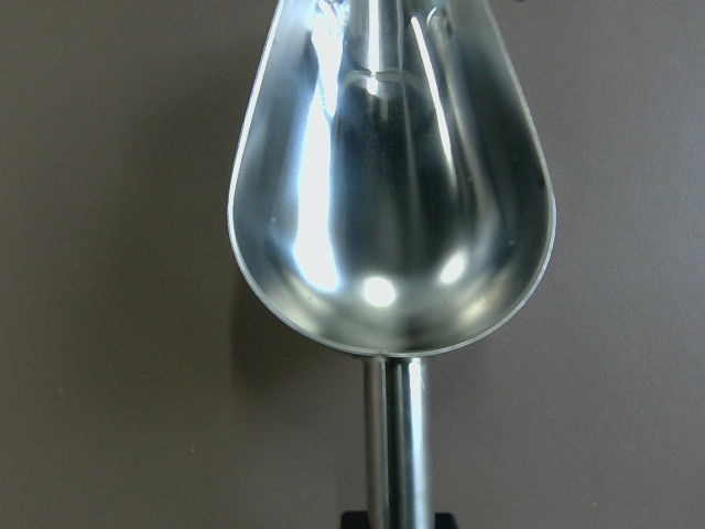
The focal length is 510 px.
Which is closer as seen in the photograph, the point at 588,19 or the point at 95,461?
the point at 95,461

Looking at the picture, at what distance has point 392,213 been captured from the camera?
0.168m

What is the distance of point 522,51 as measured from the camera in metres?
0.212

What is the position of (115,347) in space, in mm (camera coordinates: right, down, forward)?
(-92, 33, 196)

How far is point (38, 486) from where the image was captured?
188 mm

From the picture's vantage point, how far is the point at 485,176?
16.7cm

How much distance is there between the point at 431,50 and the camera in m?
0.179

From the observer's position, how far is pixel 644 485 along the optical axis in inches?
7.39

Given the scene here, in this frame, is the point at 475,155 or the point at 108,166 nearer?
the point at 475,155

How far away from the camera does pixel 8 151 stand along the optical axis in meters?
0.207

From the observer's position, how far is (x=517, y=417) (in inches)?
7.54

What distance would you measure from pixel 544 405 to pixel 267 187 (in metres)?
0.130

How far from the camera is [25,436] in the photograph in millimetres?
191

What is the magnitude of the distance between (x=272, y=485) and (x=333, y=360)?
0.165ft

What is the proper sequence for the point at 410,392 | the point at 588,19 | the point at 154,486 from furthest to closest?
the point at 588,19 → the point at 154,486 → the point at 410,392

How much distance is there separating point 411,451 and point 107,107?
0.180 metres

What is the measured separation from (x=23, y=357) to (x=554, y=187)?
0.218 m

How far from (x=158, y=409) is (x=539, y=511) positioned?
147mm

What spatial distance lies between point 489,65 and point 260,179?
91 millimetres

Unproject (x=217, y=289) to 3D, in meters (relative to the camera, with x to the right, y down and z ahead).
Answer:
(-0.053, 0.010, 0.199)

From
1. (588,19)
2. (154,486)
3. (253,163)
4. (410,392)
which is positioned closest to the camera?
(410,392)

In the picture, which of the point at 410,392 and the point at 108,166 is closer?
the point at 410,392

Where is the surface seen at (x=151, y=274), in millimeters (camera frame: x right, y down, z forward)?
(-79, 5, 199)
